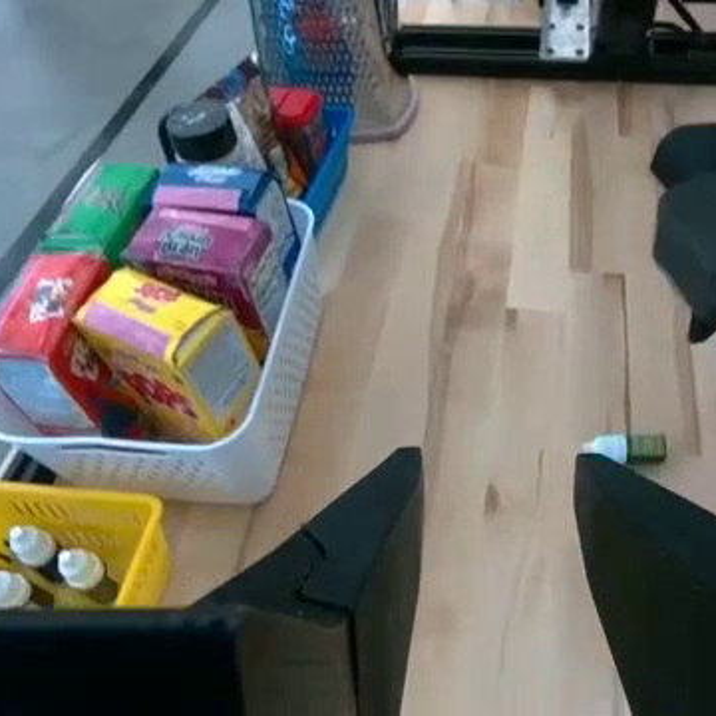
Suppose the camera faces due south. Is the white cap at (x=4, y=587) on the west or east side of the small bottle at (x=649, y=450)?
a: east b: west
a

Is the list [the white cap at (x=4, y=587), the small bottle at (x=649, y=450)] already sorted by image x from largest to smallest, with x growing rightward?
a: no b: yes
a

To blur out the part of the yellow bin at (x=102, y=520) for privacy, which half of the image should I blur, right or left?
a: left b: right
a

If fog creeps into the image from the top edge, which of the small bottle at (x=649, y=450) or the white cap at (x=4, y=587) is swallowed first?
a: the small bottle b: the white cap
a

